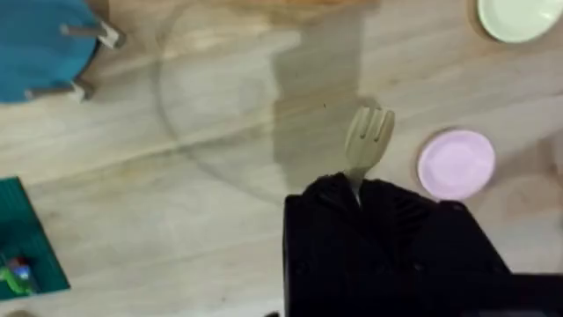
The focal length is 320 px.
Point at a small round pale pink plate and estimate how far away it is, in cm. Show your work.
Position in the image: (456, 158)
Edge pixels: (418, 164), (494, 164)
Span in the image = 494 - 418 = 76 px
True span ≈ 8.6 cm
Depth = focal length * true span / span in the image = 320 * 8.6 / 76 = 36.2 cm
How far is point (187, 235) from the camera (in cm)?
38.9
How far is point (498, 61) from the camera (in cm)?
31.9
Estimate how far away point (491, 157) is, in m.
0.34
